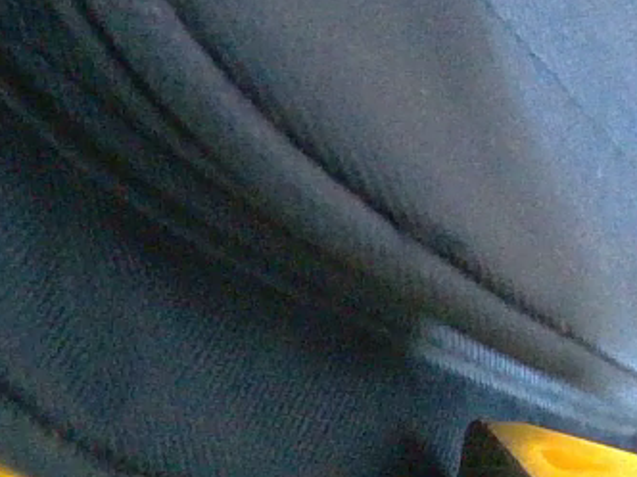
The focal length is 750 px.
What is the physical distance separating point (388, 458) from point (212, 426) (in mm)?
26

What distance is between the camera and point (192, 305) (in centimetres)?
7.6

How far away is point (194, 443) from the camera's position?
7.5 centimetres

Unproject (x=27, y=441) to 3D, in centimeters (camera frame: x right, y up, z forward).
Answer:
(-2.5, -1.8, 6.4)

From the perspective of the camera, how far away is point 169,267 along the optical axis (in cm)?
7.3

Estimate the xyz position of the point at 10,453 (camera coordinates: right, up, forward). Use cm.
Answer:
(-2.7, -1.9, 6.4)

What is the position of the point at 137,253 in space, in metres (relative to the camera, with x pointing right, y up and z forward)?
(-0.017, -0.001, 0.071)

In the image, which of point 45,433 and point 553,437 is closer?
point 45,433

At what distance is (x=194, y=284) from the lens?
0.075 metres

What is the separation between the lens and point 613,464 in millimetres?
81

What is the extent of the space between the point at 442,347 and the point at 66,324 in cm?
4.2

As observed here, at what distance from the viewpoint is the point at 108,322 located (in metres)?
0.070

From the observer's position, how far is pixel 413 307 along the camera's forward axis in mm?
80

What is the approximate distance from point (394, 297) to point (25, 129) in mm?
40

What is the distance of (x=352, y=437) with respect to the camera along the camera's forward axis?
0.089 meters

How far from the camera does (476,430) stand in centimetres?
8.9
